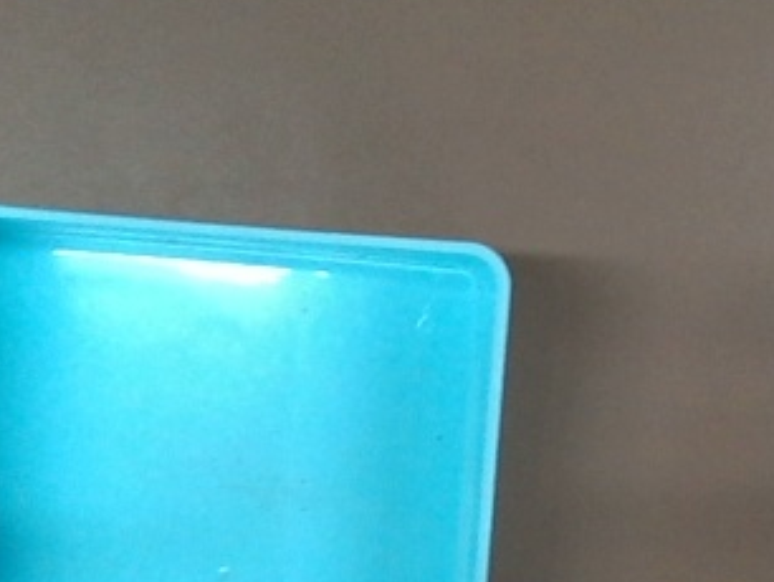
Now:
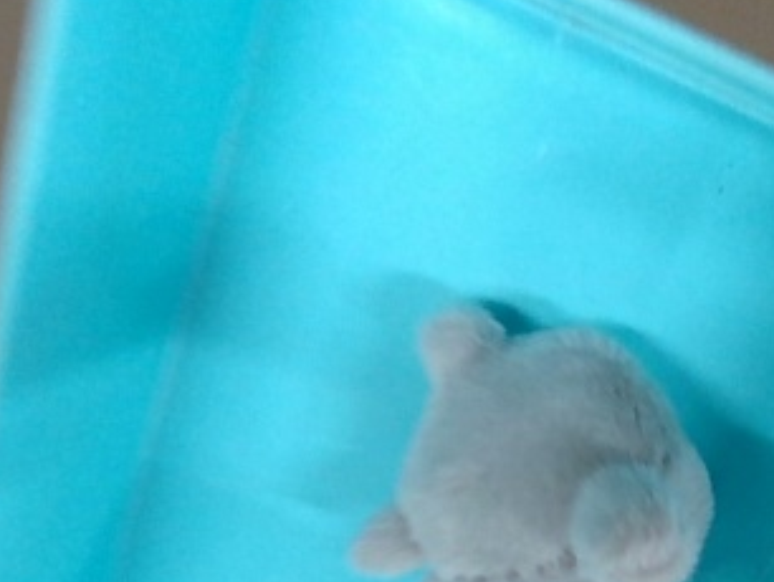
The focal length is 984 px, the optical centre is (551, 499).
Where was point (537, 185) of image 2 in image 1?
[192, 351]
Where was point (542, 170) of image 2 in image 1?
[191, 340]
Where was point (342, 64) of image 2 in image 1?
[42, 319]
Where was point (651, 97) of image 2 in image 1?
[240, 273]
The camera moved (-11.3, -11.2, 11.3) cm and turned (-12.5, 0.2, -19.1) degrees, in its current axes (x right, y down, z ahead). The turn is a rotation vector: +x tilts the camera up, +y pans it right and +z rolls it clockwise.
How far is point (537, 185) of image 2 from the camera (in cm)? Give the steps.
In image 1: (192, 351)
Lens distortion: small
Corrected for the turn = (192, 351) rotated by (12.5, -0.2, 19.1) degrees = (272, 2)
Disparity in x = 272 - 537 = -265 px
Pixels from centre = 272 - 551 = -279 px
Depth = (focal length * move right - pixels from centre * move ahead) / disparity = (984 * (-11.3) - (-279) * 11.3) / (-265) = (-11119.2 - (-3152.7)) / (-265) = -7966.5 / (-265) = 30.1 cm
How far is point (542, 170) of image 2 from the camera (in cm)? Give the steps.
In image 1: (191, 340)
Lens distortion: small
Corrected for the turn = (191, 340) rotated by (12.5, -0.2, 19.1) degrees = (274, -11)
Disparity in x = 274 - 542 = -268 px
Pixels from centre = 274 - 551 = -277 px
Depth = (focal length * move right - pixels from centre * move ahead) / disparity = (984 * (-11.3) - (-277) * 11.3) / (-268) = (-11119.2 - (-3130.1)) / (-268) = -7989.1 / (-268) = 29.8 cm
